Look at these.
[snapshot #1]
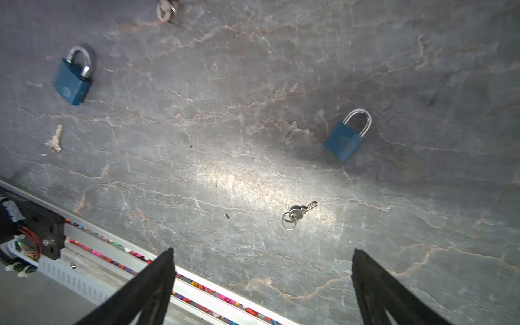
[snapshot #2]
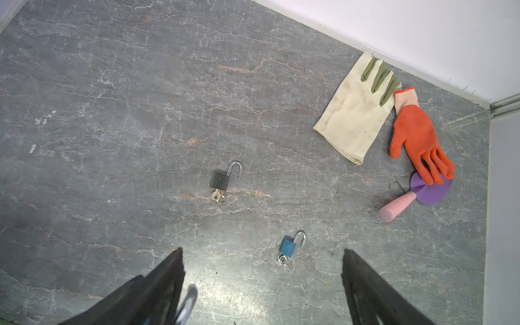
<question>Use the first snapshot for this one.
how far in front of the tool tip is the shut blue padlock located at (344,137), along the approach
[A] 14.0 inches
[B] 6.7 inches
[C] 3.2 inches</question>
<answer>[C] 3.2 inches</answer>
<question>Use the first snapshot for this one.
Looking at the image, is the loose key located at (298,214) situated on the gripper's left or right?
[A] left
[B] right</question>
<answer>[B] right</answer>
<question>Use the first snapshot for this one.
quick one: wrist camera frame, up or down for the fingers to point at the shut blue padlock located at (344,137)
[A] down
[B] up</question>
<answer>[B] up</answer>
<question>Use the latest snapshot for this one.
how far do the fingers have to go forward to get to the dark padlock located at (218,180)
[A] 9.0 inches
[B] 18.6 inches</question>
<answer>[A] 9.0 inches</answer>
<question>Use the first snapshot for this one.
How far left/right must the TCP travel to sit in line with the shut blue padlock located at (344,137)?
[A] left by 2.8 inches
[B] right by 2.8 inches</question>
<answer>[B] right by 2.8 inches</answer>
